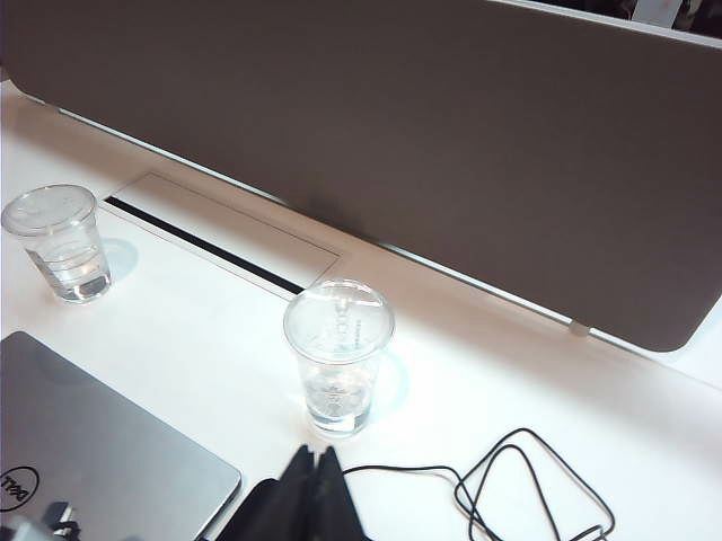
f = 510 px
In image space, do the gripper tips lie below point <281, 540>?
no
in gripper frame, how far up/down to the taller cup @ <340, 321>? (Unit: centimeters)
down by 19 cm
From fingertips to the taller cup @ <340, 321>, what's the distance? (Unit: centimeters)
~34 cm
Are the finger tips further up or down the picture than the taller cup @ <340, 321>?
down
